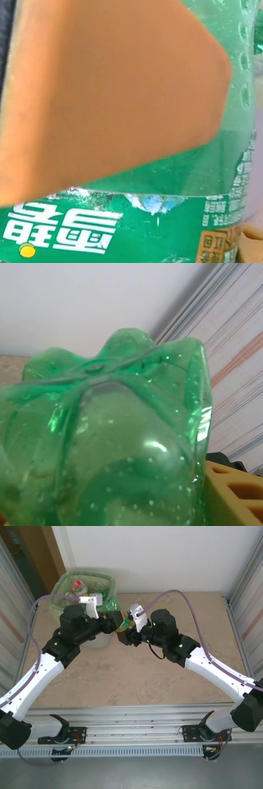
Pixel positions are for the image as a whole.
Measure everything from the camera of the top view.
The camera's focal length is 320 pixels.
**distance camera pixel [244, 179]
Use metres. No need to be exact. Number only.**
0.06

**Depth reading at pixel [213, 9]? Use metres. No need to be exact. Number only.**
0.06

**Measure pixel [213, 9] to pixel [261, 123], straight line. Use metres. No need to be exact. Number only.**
0.23

